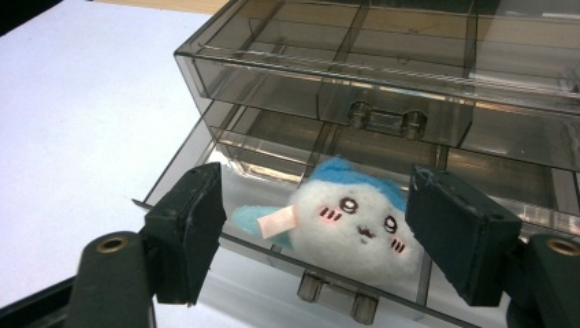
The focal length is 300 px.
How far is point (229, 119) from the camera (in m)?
0.209
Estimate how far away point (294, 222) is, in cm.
13.4
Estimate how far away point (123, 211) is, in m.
0.228
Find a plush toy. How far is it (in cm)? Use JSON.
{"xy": [341, 224], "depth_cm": 12.8}
